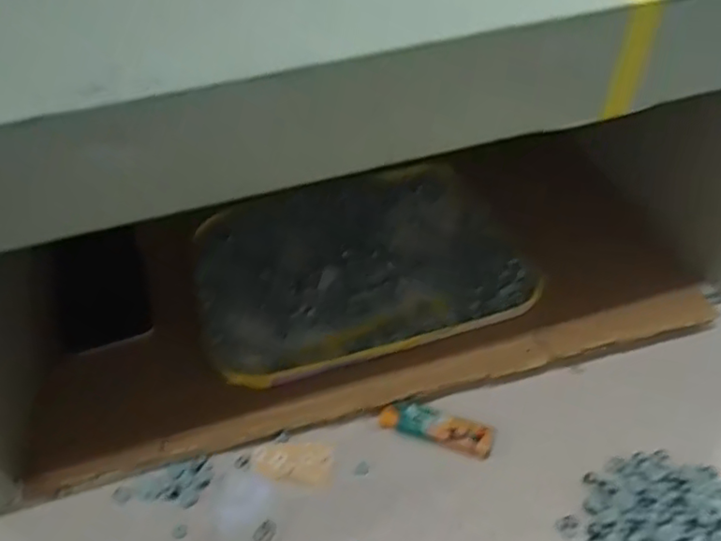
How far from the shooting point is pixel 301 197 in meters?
0.576

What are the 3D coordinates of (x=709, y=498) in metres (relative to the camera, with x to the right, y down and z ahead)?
(0.221, 0.145, 0.388)

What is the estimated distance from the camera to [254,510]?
0.349 metres

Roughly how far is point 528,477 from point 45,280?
41.2 centimetres

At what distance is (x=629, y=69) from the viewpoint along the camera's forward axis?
306 millimetres

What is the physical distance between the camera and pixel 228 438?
0.431m

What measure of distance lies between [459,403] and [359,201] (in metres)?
0.220

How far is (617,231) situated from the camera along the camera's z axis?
55.5cm

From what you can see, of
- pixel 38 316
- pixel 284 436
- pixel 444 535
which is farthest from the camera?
pixel 38 316

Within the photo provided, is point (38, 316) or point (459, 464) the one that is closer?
point (459, 464)

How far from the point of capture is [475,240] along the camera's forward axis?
558 millimetres

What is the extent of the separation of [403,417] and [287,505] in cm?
10.0

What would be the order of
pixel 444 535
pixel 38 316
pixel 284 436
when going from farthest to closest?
pixel 38 316
pixel 284 436
pixel 444 535

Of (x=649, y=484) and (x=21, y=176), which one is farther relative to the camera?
(x=649, y=484)

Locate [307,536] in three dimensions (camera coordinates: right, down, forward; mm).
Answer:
(-34, 170, 388)

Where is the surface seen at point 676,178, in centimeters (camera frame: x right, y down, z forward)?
(27.9, -8.1, 54.0)

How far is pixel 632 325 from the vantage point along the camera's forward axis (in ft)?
1.625

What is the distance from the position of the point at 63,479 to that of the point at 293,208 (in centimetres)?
29.6

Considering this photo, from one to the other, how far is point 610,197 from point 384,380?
0.920 ft

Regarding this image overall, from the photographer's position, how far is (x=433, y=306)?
499mm

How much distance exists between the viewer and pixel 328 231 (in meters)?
0.554

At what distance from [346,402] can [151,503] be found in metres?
0.149

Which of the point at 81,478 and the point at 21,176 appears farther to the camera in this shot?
the point at 81,478
